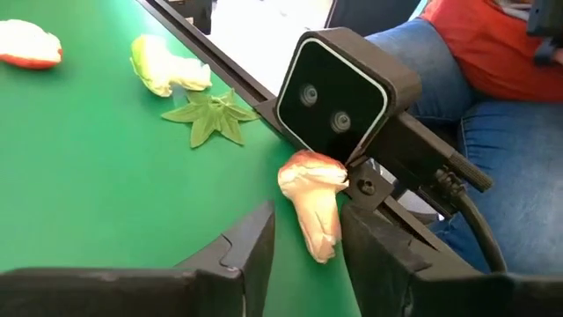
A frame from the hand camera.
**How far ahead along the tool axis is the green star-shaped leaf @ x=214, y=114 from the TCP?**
roughly 1.6 inches

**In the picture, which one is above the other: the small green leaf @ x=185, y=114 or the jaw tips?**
the small green leaf @ x=185, y=114

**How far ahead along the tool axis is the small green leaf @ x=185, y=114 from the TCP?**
roughly 1.6 inches

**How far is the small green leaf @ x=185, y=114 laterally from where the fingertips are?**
left by 2.3 inches

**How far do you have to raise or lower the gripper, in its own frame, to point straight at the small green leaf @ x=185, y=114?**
up by 1.2 inches

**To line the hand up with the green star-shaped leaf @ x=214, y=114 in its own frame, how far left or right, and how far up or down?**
left by 1.7 inches, up by 1.2 inches

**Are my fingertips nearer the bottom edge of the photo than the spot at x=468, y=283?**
no

